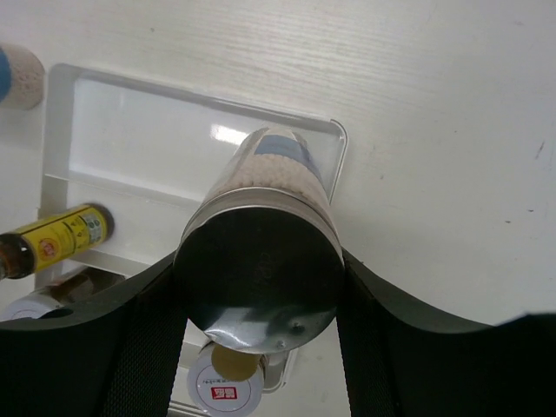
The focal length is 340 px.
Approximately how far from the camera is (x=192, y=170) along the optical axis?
332 millimetres

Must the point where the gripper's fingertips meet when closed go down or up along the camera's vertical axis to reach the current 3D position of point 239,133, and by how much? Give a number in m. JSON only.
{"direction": "up", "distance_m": 0.092}

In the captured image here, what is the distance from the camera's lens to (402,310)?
79mm

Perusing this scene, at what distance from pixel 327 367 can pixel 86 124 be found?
35.7 cm

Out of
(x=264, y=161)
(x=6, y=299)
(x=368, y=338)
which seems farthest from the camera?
(x=6, y=299)

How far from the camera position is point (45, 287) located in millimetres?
295

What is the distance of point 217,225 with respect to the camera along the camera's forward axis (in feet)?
0.344

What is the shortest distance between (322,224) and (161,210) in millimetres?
268

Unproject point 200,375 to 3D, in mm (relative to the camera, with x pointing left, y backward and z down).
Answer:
(62, -268, 128)

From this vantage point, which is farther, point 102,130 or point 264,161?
point 102,130

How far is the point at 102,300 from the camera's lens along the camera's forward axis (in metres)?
0.085

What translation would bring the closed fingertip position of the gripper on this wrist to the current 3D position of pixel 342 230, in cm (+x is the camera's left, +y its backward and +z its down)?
(-7.0, -18.8, 0.0)

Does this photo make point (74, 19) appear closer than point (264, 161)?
No

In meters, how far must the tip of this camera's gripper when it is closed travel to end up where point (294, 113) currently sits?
0.196

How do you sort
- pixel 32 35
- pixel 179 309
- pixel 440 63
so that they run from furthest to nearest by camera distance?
1. pixel 32 35
2. pixel 440 63
3. pixel 179 309

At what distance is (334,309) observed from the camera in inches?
4.45

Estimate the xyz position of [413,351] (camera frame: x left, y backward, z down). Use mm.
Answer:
(-25, -62, 25)

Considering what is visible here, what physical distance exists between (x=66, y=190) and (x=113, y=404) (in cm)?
33.3

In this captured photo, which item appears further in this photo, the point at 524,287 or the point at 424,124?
the point at 524,287

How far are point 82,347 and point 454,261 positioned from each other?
1.132 feet

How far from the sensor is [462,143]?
1.010ft

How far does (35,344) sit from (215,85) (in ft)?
0.986

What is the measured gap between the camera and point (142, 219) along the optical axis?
1.145ft

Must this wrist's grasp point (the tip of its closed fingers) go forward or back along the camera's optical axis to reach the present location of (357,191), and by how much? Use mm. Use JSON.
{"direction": "forward", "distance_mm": 178}

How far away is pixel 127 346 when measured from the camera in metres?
0.081

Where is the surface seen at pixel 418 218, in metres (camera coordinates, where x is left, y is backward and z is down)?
(-0.135, -0.328, 0.005)

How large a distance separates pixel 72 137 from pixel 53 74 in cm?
6.3
